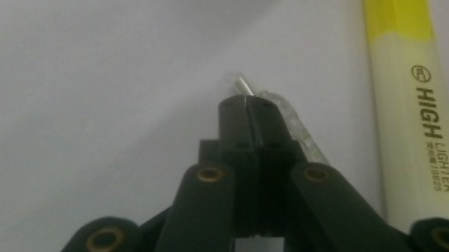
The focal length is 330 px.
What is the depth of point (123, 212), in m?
0.101
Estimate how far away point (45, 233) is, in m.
0.096
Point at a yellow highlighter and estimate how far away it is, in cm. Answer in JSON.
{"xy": [427, 187], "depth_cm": 9.9}
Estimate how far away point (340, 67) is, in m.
0.133
